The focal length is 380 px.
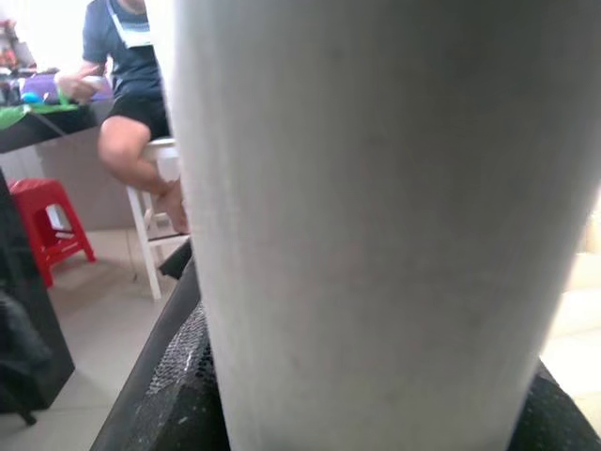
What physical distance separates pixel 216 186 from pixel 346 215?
0.019 m

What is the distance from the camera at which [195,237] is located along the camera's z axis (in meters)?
0.064

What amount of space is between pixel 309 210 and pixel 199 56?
0.96 inches

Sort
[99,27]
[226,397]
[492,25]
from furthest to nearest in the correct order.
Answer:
1. [99,27]
2. [226,397]
3. [492,25]

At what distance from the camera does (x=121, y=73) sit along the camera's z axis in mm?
1300

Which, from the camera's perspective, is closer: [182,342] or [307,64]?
[307,64]

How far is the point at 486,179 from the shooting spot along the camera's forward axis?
46 millimetres

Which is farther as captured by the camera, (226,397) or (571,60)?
(226,397)

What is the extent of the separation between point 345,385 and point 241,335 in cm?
1.8

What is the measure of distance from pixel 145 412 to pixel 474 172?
0.059 metres

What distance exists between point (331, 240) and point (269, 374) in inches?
0.98

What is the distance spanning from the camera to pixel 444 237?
4.9cm

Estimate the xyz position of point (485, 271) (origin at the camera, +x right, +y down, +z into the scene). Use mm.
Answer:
(25, 7, 51)

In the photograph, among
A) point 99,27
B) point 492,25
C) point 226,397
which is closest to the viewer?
point 492,25

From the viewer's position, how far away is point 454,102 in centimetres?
4.3

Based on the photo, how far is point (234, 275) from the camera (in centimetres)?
5.8

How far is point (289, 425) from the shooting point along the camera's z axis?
2.37 inches

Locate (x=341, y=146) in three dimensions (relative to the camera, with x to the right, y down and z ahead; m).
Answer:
(0.005, -0.009, 0.046)

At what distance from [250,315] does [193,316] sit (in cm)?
2.3

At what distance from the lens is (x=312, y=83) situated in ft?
0.145

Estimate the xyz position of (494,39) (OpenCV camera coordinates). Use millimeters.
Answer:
(21, -19, 40)

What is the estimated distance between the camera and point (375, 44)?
0.041 m

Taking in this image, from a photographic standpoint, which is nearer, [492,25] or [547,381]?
[492,25]
